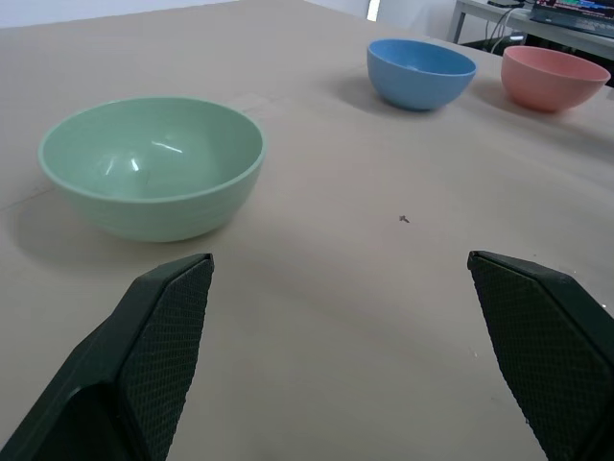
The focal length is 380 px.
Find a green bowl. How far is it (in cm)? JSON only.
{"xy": [153, 162], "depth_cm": 29.5}
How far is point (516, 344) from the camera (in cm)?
8.1
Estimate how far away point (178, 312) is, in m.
0.08
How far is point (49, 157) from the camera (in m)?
0.22
